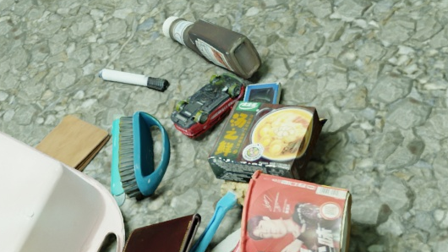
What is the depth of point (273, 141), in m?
0.958
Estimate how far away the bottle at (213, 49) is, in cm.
117.5
